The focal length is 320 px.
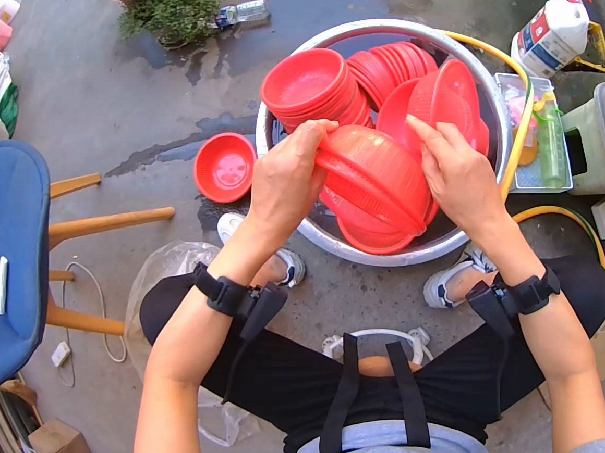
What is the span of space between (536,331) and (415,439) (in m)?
0.221

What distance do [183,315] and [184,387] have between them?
80 millimetres

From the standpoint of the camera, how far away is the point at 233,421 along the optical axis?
0.811 metres

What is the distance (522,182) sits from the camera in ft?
2.065

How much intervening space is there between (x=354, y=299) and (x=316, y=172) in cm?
52.5

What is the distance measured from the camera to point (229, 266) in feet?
1.064

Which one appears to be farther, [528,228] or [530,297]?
[528,228]

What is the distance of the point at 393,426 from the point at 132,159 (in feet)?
3.163

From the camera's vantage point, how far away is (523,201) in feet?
2.201

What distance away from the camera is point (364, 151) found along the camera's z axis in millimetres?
310

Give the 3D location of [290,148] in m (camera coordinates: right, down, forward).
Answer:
(-0.012, -0.077, 0.309)

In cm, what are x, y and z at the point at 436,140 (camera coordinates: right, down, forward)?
(13.3, -8.8, 29.5)

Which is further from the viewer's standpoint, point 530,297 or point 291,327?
point 291,327

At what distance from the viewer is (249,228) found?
33.8cm

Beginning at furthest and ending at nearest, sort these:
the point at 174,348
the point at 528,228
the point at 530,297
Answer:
the point at 528,228, the point at 174,348, the point at 530,297

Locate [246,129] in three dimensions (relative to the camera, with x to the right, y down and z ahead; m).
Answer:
(-0.150, -0.252, 0.802)

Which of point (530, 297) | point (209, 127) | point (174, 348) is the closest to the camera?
point (530, 297)

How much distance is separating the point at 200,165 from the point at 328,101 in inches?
16.20

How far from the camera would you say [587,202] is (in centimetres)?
63.6

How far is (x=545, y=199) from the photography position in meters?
0.656

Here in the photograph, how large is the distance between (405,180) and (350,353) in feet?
1.266

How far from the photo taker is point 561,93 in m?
0.665
